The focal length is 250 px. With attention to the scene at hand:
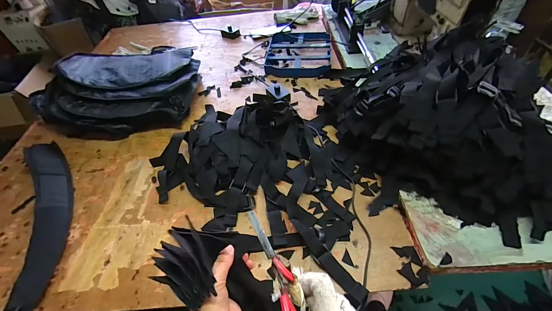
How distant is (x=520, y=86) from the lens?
0.450 m

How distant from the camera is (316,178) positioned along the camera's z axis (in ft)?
1.830

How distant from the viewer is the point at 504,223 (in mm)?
447

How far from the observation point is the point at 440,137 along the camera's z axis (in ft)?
1.477

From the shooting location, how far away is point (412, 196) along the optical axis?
0.518m

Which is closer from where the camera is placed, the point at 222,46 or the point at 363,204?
the point at 363,204

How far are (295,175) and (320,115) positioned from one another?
203 millimetres

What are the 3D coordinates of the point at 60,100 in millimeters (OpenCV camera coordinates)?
(-586, -149, 693)

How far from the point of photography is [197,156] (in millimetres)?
585

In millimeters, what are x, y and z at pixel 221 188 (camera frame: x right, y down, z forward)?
(-121, 72, 564)

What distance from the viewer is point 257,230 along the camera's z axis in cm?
30.6

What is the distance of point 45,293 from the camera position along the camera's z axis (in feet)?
1.504

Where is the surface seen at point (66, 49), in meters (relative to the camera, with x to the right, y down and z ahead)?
(-1.523, -0.769, 1.843)

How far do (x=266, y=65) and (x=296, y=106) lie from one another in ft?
0.671

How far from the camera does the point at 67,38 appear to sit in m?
1.783

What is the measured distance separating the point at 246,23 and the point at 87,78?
67.4 cm

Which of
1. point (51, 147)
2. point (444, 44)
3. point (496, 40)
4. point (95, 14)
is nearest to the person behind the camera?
point (496, 40)

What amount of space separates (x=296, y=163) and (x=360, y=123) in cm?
16.8

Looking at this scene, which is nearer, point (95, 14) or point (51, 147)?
point (51, 147)

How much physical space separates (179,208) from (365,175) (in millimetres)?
420

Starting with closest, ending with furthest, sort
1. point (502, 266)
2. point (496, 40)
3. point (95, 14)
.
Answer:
point (502, 266) → point (496, 40) → point (95, 14)

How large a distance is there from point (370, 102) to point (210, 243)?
391 mm

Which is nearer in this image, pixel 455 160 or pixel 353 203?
pixel 455 160
